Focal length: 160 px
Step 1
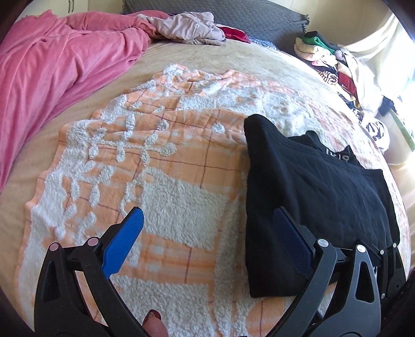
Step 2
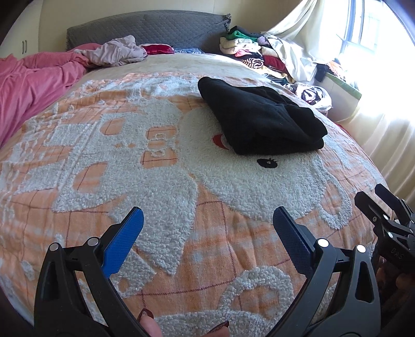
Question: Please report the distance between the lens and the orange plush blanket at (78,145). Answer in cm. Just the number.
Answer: 19.8

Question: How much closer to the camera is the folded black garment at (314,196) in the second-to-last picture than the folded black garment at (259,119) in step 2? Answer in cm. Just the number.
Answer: 4.0

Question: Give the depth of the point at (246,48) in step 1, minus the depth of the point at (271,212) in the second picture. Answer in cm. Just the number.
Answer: 70.0

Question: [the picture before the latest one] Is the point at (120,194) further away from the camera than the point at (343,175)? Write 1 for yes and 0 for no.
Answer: 0

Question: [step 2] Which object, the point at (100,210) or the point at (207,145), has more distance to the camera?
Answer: point at (207,145)

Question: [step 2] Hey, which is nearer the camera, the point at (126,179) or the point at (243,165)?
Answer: point at (126,179)

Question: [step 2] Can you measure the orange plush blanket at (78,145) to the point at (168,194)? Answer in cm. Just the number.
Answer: 18.8

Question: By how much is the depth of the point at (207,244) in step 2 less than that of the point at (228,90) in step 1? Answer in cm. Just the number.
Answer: 20.0

